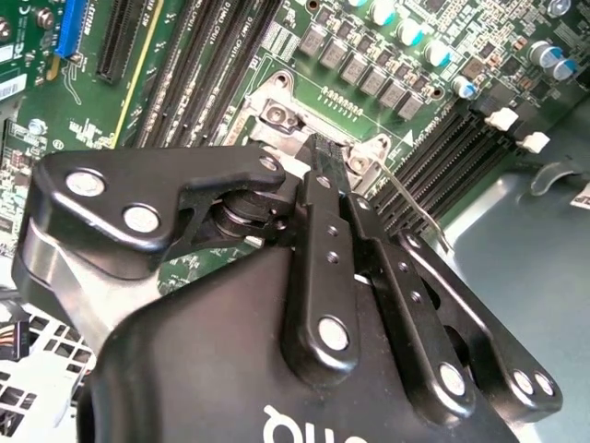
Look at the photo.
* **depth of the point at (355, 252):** 113 millimeters
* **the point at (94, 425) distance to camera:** 54 millimeters
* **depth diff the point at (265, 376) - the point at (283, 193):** -58 millimeters
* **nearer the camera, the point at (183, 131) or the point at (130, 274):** the point at (130, 274)
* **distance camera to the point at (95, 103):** 174 millimeters
